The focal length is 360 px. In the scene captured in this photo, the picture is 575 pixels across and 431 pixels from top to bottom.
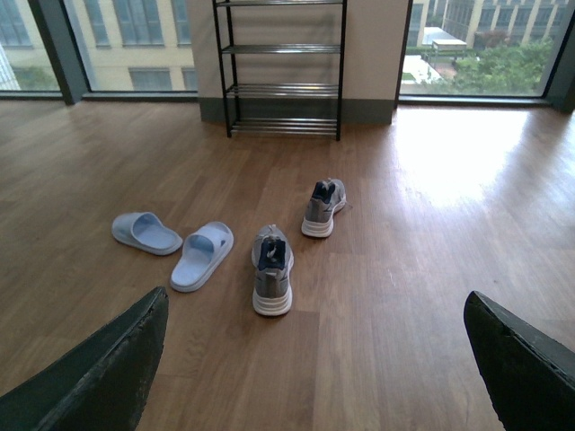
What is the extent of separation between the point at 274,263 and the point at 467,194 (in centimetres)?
77.8

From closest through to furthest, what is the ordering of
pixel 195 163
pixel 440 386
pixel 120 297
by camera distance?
pixel 440 386 → pixel 120 297 → pixel 195 163

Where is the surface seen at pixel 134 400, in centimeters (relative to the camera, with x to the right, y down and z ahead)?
(-3.6, 4.2, 8.3)

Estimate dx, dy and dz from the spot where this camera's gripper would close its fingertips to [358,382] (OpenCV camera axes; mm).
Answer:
(117, 267, 533)

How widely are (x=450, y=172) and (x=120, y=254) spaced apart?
1.127m

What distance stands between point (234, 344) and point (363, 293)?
0.305m

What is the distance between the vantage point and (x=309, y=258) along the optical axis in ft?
2.988

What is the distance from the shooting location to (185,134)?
5.453 feet

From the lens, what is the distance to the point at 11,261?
0.936 m

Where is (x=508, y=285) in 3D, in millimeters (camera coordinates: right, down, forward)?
(509, 153, 816)

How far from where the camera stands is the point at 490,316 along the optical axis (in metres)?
0.089

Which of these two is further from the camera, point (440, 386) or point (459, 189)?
point (459, 189)

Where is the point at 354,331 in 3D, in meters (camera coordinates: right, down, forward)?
(0.135, 0.227, 0.723)

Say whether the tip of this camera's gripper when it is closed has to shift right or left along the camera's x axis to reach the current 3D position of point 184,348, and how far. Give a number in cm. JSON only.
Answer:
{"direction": "left", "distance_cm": 20.8}

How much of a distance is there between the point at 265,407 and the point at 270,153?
1.044 m

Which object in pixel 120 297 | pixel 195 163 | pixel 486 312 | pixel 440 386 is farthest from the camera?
pixel 195 163

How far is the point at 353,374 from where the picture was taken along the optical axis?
645 mm

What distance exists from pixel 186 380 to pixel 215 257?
0.295 metres

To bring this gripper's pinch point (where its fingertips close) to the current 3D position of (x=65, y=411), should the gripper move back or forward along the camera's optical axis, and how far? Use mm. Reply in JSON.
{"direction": "back", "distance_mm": 40}

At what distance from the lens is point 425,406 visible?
59.5 cm

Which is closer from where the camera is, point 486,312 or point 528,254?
point 486,312

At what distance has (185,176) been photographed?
4.287 feet

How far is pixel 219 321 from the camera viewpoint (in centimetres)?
75.0

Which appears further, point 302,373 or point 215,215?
point 215,215

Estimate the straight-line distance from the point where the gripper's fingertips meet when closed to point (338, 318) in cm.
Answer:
68.3

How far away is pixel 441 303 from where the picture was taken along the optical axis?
2.549 feet
